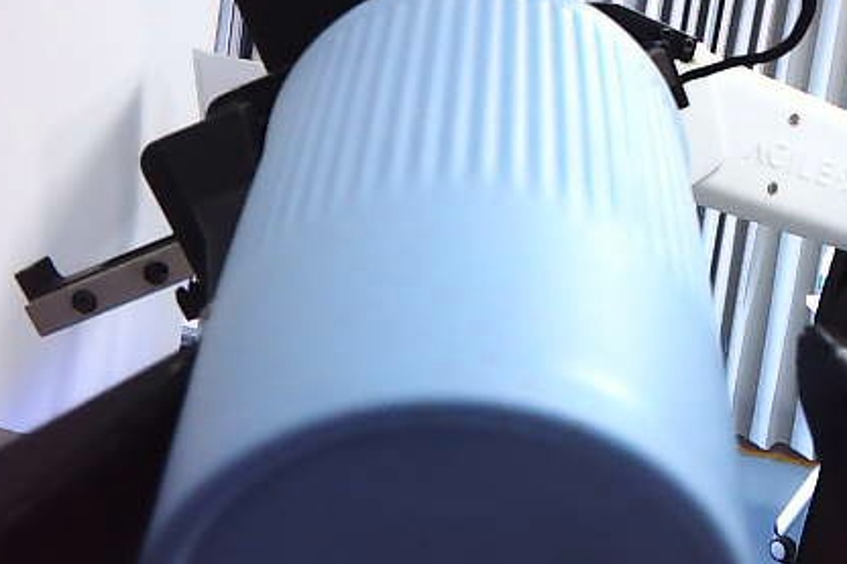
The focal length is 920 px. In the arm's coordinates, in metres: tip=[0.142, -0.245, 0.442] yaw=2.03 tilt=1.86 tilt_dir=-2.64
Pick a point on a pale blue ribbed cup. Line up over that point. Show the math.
Pale blue ribbed cup: at (453, 446)
Where the gripper would land: (511, 361)
Gap right in the picture ~ -0.006 m
Gap up in the picture ~ -0.054 m
Picture right, in the arm's axes = (cos(yaw), sin(yaw)) = (cos(2.03), sin(2.03)) = (-0.443, 0.896)
Picture up, in the arm's axes = (-sin(yaw), cos(yaw)) = (-0.896, -0.443)
Move = gap right * picture right + gap up * picture up = -0.006 * (-0.443, 0.896) + (-0.054) * (-0.896, -0.443) = (0.051, 0.019) m
New position = tip + move = (0.142, -0.245) + (0.051, 0.019) = (0.193, -0.226) m
Length of the move = sqrt(0.051**2 + 0.019**2) = 0.054 m
Already lined up (within 0.02 m)? 0.054 >= 0.02, so no
